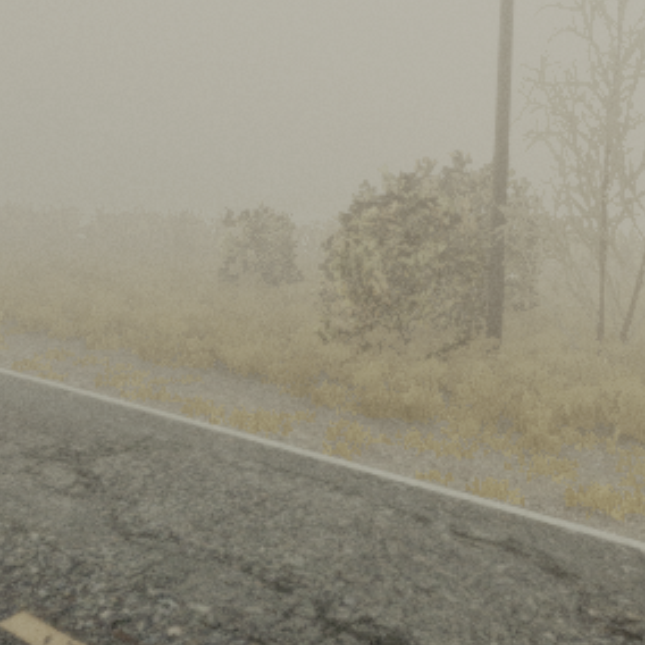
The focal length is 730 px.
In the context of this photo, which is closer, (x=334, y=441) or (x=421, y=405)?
(x=334, y=441)

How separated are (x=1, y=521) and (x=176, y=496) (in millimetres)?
1438

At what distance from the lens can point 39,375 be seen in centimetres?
1182

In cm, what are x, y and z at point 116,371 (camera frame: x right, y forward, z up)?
(-328, 1241, -67)

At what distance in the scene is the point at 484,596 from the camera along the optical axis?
5573 millimetres

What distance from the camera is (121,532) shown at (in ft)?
21.4

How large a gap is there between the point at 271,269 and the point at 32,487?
1403cm

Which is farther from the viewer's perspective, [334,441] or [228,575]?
[334,441]

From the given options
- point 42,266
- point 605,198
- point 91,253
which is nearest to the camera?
point 605,198

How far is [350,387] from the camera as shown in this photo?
453 inches

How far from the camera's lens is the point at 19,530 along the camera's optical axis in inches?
259

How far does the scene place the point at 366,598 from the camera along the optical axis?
555 cm

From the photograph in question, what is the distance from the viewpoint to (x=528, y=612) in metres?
5.37

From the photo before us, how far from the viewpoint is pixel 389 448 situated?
901 cm

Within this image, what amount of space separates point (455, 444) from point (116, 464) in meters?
3.73

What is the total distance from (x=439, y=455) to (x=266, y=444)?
1.98m

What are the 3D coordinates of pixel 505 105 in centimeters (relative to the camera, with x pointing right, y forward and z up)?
(337, 1260, 398)

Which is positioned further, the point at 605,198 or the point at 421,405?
the point at 605,198

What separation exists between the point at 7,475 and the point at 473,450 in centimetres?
497

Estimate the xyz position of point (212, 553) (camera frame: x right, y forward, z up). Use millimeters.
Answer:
(-824, 6183, -1720)

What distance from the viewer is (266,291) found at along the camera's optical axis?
686 inches

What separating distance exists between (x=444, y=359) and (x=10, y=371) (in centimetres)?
701

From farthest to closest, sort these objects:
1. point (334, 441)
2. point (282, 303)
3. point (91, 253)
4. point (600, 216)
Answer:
point (91, 253) > point (282, 303) > point (600, 216) > point (334, 441)
